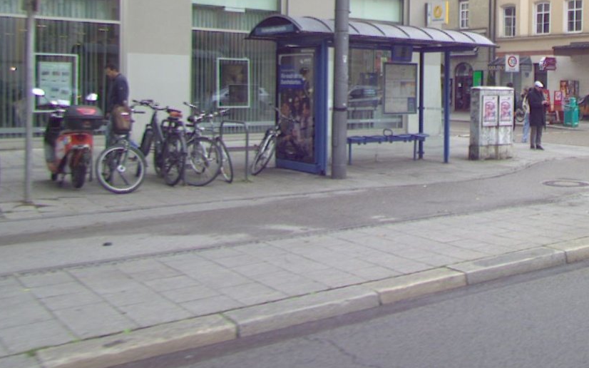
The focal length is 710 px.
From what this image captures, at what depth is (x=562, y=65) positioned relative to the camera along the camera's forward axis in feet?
115

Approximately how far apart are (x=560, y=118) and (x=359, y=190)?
23253 mm

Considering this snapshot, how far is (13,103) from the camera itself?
18261 mm

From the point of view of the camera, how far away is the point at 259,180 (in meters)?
11.2

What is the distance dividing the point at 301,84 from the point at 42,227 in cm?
558

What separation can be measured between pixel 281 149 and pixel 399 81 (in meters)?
3.17

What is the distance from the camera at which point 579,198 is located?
9.54 meters

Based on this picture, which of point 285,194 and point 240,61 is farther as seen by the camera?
point 240,61

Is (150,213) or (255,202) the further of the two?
(255,202)

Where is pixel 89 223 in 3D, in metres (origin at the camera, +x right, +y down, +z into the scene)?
(-2.11, 0.37, 8.07)

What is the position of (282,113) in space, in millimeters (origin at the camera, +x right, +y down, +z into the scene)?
(-206, -1214, 12897)

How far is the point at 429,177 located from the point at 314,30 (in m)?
3.04

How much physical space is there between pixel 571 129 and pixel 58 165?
73.1 feet

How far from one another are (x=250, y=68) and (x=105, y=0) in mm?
5399

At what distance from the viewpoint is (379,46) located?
14.2 meters

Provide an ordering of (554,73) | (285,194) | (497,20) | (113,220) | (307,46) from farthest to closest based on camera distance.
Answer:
1. (497,20)
2. (554,73)
3. (307,46)
4. (285,194)
5. (113,220)

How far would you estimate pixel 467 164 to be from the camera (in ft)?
45.2

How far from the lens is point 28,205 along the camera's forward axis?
8.80m

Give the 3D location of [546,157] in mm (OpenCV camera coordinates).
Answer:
(5716, -534, 15492)

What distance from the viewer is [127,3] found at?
664 inches

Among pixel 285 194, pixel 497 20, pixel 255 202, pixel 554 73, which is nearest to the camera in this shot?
pixel 255 202

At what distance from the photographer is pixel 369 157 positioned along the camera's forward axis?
48.4ft
